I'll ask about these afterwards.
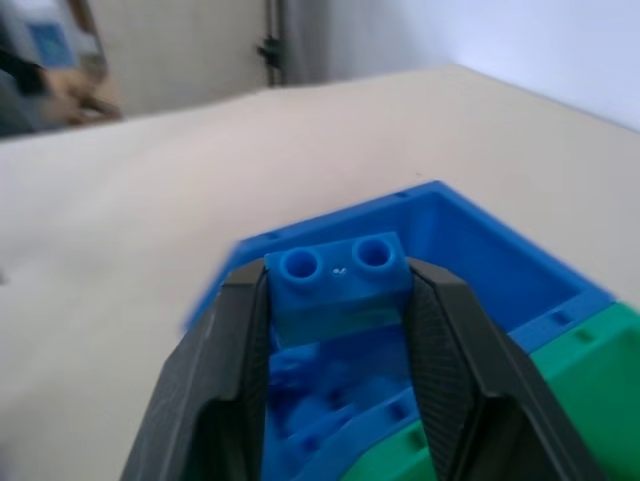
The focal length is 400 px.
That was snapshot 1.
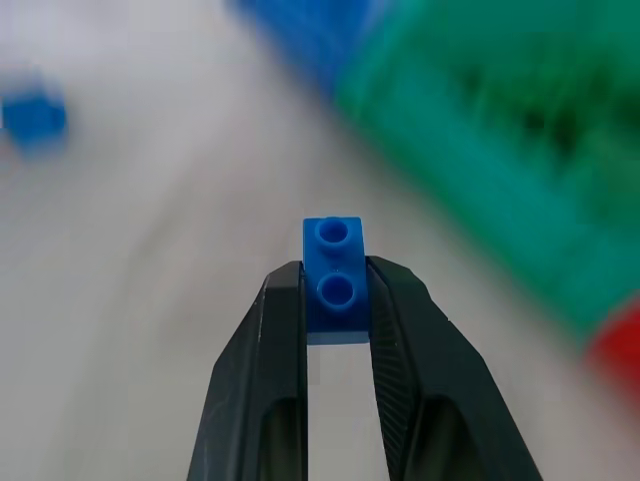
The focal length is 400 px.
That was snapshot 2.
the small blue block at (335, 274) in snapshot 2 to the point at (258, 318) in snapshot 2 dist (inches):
1.0
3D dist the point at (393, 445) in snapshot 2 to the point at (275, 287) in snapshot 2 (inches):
1.4
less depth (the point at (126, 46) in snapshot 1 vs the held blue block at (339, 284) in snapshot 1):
held blue block at (339, 284) in snapshot 1
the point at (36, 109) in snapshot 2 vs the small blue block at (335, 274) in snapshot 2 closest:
small blue block at (335, 274) in snapshot 2
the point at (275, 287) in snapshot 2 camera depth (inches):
3.1
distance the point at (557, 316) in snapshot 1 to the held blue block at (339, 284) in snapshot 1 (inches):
4.5
